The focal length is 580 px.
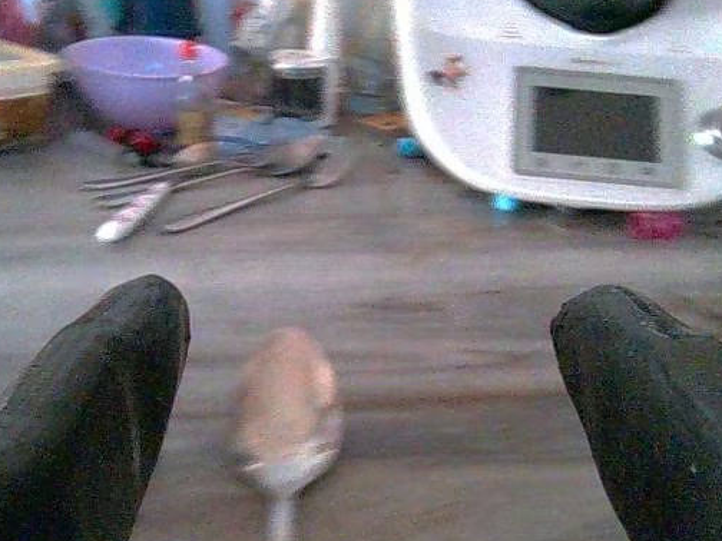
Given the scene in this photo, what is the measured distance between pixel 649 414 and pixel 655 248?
1.195 ft

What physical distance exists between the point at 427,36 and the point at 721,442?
0.413m

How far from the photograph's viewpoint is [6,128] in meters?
0.421

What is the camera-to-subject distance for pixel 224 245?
13.43 inches

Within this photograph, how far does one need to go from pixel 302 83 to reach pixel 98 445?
0.523 metres

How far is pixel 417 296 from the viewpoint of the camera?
313 mm

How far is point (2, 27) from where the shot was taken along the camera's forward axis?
55.1 cm

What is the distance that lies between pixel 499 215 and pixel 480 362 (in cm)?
18.1

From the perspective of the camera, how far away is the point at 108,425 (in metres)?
0.068

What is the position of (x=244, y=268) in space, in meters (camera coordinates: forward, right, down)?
(0.320, -0.066, -0.001)

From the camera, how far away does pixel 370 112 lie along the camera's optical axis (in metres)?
0.632

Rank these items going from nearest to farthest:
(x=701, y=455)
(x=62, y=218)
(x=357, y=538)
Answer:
(x=701, y=455) < (x=357, y=538) < (x=62, y=218)

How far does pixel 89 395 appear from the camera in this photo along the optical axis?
0.210 ft

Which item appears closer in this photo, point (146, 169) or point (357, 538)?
point (357, 538)

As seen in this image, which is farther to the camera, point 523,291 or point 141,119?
point 141,119

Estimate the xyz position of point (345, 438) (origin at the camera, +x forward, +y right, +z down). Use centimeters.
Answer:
(21.8, -0.6, 6.4)

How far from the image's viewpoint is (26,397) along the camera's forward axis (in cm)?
6.2

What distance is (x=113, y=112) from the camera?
0.475m

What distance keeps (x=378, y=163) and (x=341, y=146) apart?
4.4cm

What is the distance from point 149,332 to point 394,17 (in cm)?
41.3

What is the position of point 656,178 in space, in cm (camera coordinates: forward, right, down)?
(41.0, 20.4, -6.4)

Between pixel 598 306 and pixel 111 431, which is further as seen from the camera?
pixel 598 306

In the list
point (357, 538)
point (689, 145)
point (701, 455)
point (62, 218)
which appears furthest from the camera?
point (689, 145)
